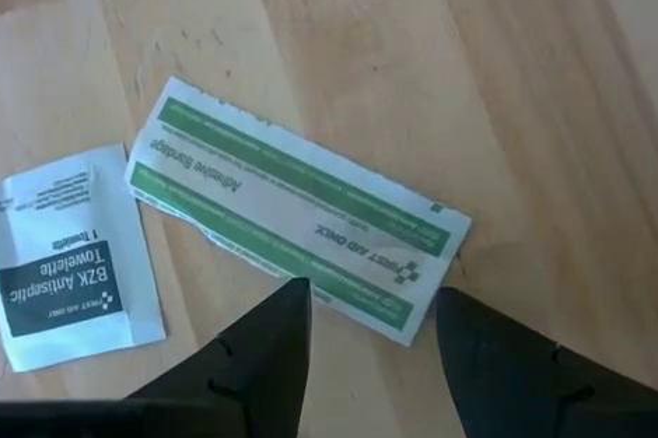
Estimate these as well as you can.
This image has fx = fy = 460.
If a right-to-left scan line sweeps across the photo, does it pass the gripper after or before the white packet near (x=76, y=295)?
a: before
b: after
a: before
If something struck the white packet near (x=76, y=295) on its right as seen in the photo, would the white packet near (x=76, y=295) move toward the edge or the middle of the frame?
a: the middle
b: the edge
b: the edge
